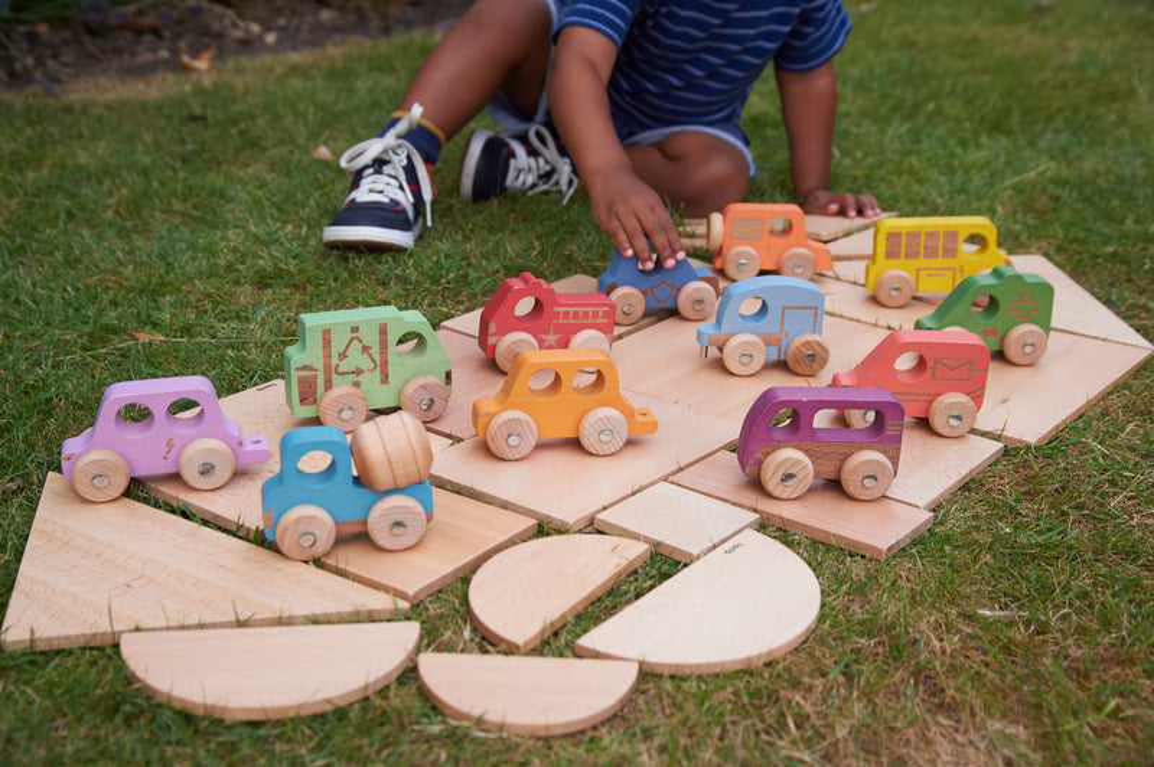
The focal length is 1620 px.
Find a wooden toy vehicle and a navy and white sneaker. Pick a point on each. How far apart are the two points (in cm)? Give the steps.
Wooden toy vehicle: pixel (157, 439), depth ≈ 97.6 cm
Navy and white sneaker: pixel (384, 193), depth ≈ 136.3 cm
Gap in the image plane ≈ 21.4 cm
Depth gap = 136.3 − 97.6 = 38.7 cm
Straight-line distance = √(gap in the image plane² + depth gap²) = √(21.4² + 38.7²) = 44.2 cm
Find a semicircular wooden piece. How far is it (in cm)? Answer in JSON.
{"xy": [270, 665], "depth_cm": 85.0}
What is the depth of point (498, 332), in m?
1.151
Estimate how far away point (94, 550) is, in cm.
93.0
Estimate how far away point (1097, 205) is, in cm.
154.8
